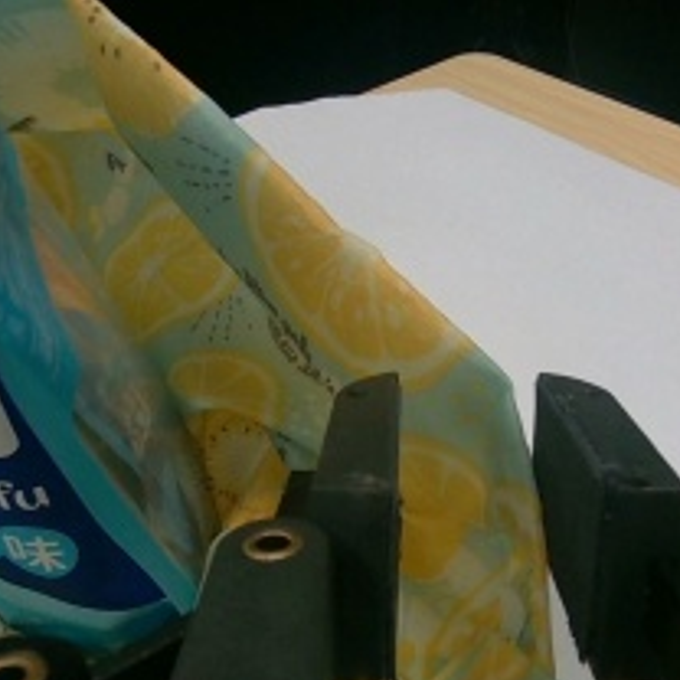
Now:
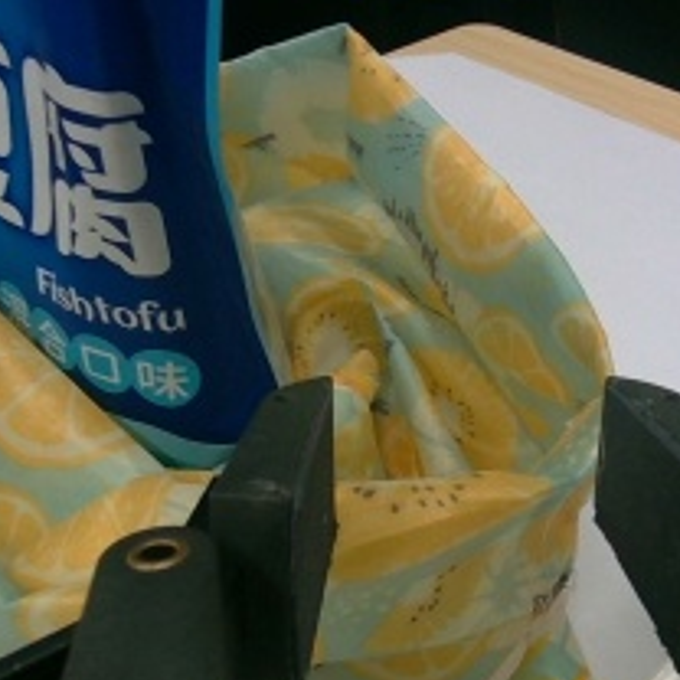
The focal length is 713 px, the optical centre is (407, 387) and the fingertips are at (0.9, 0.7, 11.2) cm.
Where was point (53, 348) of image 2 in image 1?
out of view
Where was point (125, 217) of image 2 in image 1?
out of view
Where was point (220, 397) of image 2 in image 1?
[105, 566]
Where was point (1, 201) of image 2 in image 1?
out of view
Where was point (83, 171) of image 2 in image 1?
out of view
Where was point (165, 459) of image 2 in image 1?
[56, 622]
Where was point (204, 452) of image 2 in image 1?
[101, 618]
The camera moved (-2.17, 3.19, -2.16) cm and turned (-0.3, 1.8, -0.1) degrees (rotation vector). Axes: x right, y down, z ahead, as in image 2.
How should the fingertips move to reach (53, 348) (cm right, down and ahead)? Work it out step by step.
Match in image 1: out of view, so can't triangulate
Depth by eye: about 16.1 cm
Right of the camera = (x - centre x) * depth / focal length = (53 - 407) * 16.1 / 713 = -8.0 cm
Down from the camera = (y - centre y) * depth / focal length = (348 - 387) * 16.1 / 713 = -0.9 cm
Offset = (right, down, depth) - fingertips = (-8.0, -0.9, 16.1) - (0.9, 0.7, 11.2) = (-8.9, -1.6, 4.9) cm
If I closed now, would that point be between the fingertips? no
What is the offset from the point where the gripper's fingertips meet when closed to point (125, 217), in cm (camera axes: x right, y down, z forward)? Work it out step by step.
Match in image 1: out of view, so can't triangulate
Depth by eye: about 12.6 cm
Right of the camera = (x - centre x) * depth / focal length = (125 - 407) * 12.6 / 713 = -5.0 cm
Down from the camera = (y - centre y) * depth / focal length = (217 - 387) * 12.6 / 713 = -3.0 cm
Offset = (right, down, depth) - fingertips = (-5.0, -3.0, 12.6) - (0.9, 0.7, 11.2) = (-5.9, -3.7, 1.4) cm
If I closed now, would that point be between the fingertips? no
